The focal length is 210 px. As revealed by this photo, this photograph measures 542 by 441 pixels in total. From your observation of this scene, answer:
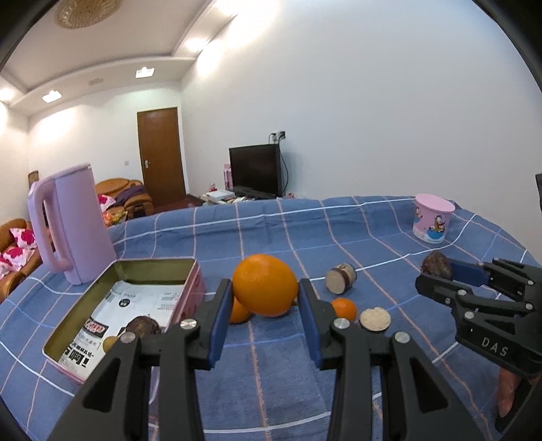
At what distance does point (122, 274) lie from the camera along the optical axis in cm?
26.4

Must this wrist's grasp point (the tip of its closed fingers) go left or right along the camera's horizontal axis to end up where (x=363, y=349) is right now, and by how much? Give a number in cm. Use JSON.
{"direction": "right", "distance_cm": 3.6}

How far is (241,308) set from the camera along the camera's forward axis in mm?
204

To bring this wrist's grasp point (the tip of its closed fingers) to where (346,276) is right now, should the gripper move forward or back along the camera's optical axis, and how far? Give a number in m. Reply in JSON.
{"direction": "forward", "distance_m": 0.106}

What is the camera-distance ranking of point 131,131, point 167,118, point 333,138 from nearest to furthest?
point 333,138 → point 131,131 → point 167,118

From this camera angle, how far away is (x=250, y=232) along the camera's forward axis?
390mm

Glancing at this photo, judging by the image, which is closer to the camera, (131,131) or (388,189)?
(388,189)

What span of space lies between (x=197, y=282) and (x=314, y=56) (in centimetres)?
163.7

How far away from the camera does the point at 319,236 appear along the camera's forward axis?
15.50 inches

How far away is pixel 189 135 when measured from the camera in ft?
11.245

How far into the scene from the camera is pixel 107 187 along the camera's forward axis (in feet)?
9.092

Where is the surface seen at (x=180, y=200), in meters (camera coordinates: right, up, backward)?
(-1.811, 0.674, -4.114)

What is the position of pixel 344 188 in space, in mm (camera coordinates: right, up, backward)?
(532, 291, -1303)

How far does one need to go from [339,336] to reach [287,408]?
10.6 cm

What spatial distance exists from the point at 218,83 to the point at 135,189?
2.108 m

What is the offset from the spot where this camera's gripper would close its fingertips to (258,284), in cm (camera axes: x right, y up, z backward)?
(-0.3, 0.8, 2.5)

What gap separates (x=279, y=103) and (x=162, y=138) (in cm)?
307.9

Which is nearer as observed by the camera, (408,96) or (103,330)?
(103,330)

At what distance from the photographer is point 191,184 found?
3.955 metres

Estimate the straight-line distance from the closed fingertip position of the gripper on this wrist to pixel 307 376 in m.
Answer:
0.097

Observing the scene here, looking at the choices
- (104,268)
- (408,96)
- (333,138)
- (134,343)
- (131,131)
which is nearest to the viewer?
(134,343)

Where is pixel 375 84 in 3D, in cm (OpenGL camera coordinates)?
(64.1, 85.6, -85.3)

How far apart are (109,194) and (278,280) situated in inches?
149.24

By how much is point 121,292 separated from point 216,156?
2.742m

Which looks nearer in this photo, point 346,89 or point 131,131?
point 346,89

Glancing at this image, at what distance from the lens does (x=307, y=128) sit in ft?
4.551

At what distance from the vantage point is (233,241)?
0.382 m
